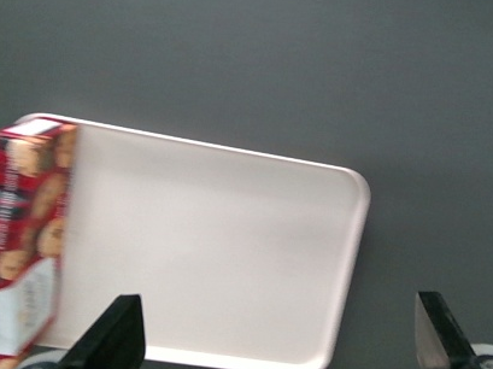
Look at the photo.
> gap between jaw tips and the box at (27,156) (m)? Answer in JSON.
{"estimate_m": 0.309}
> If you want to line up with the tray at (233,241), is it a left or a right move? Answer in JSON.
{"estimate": "left"}
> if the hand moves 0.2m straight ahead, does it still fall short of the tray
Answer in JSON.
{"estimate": true}
